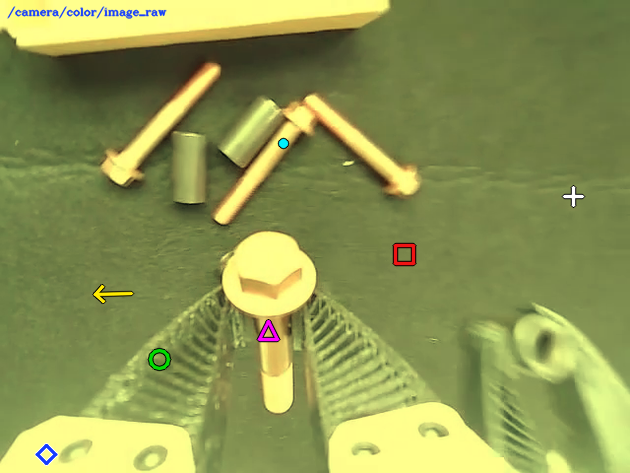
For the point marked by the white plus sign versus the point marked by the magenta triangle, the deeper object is the point marked by the white plus sign.
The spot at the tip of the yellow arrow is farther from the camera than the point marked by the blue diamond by 0.158 m.
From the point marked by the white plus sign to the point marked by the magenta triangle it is 0.217 m.
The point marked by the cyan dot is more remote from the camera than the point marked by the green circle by 0.117 m.
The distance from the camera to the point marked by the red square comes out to 0.250 m.
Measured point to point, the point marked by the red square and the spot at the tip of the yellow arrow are 0.164 m apart.
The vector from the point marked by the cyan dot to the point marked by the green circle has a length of 0.137 m.
